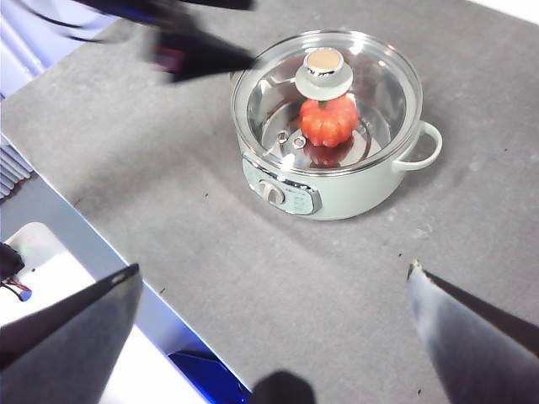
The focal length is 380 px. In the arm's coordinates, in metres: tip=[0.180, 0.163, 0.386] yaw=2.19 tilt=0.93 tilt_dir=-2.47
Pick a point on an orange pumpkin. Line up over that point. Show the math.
Orange pumpkin: pixel (330, 122)
Spot straight below the gripper: (295, 390)
Gap right in the picture: about 0.055 m
Gap up in the picture: about 0.306 m
Picture right, in the arm's axes = (cos(yaw), sin(yaw)) = (cos(2.19), sin(2.19)) = (-0.580, 0.814)
Picture up, in the arm's axes = (-sin(yaw), cos(yaw)) = (-0.814, -0.580)
Move = gap right * picture right + gap up * picture up = 0.055 * (-0.580, 0.814) + 0.306 * (-0.814, -0.580) = (-0.281, -0.133) m
New position = tip + move = (0.180, 0.163) + (-0.281, -0.133) = (-0.101, 0.030) m
Length of the move = sqrt((-0.281)^2 + (-0.133)^2) = 0.311 m
Lined up before the move (within 0.02 m)? 0.311 >= 0.02, so no
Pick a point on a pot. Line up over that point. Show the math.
Pot: pixel (345, 194)
Spot straight below the gripper: (295, 390)
Gap right in the picture: about 0.068 m
Gap up in the picture: about 0.204 m
Picture right, in the arm's axes = (cos(yaw), sin(yaw)) = (cos(2.19), sin(2.19)) = (-0.580, 0.814)
Picture up, in the arm's axes = (-sin(yaw), cos(yaw)) = (-0.814, -0.580)
Move = gap right * picture right + gap up * picture up = 0.068 * (-0.580, 0.814) + 0.204 * (-0.814, -0.580) = (-0.205, -0.063) m
New position = tip + move = (0.180, 0.163) + (-0.205, -0.063) = (-0.025, 0.100) m
Length of the move = sqrt((-0.205)^2 + (-0.063)^2) = 0.214 m
Lined up before the move (within 0.02 m)? 0.214 >= 0.02, so no
